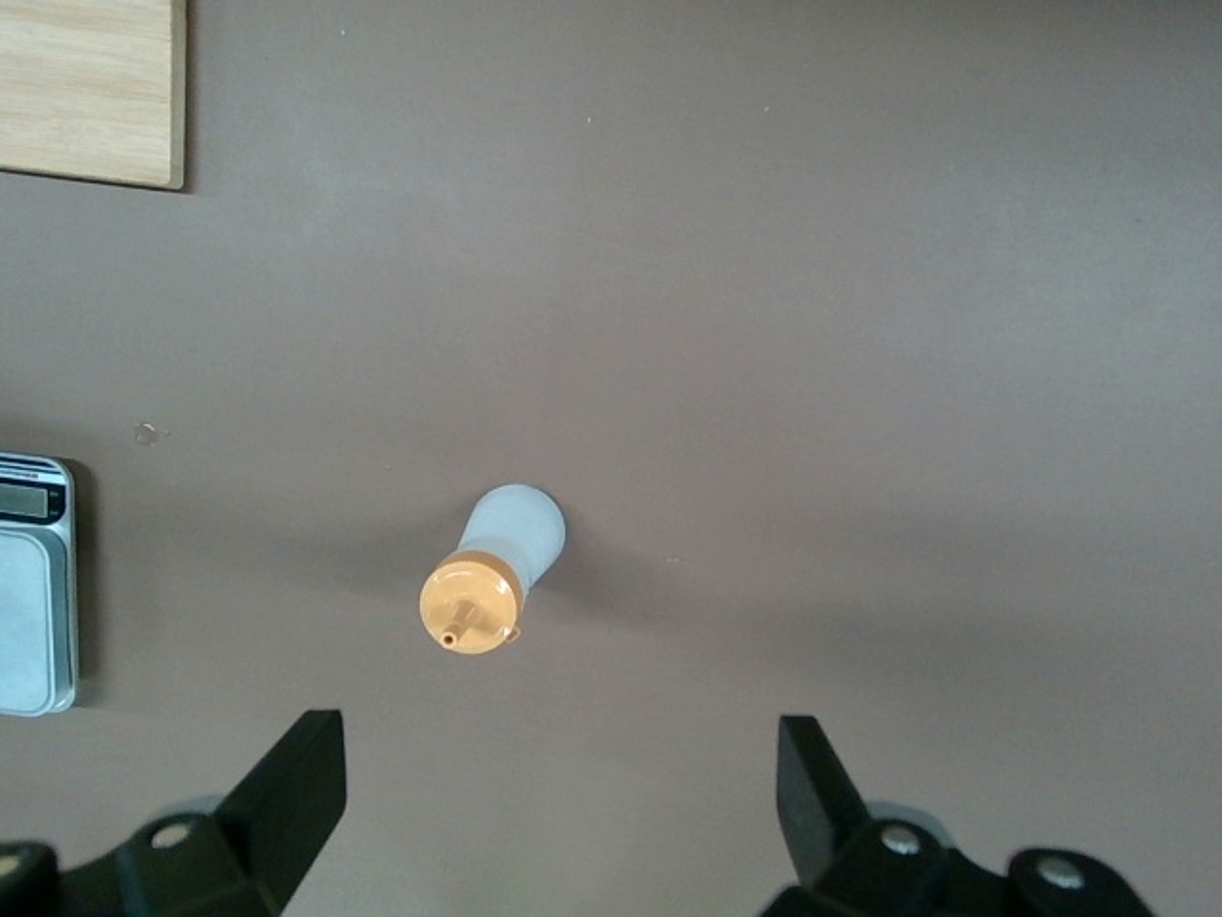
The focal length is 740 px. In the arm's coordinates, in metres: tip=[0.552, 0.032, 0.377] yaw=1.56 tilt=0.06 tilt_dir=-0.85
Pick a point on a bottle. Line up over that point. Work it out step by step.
Bottle: at (472, 597)
Going straight down, the gripper lands at: (620, 461)
Error right in the image ≈ -0.073 m
Error up in the image ≈ -0.047 m
Image right, in the arm's axes = (cos(yaw), sin(yaw)) = (cos(1.56), sin(1.56)) = (0.011, 1.000)
Image up, in the arm's axes = (-sin(yaw), cos(yaw)) = (-1.000, 0.011)
Move = error right · image right + error up · image up = -0.073 · (0.011, 1.000) + (-0.047) · (-1.000, 0.011) = (0.046, -0.074) m
New position = tip + move = (0.552, 0.032) + (0.046, -0.074) = (0.598, -0.042) m
Distance to move = √(0.046² + (-0.074)²) = 0.087 m
Lined up to begin with (within 0.02 m)? 0.087 ≥ 0.02, so no
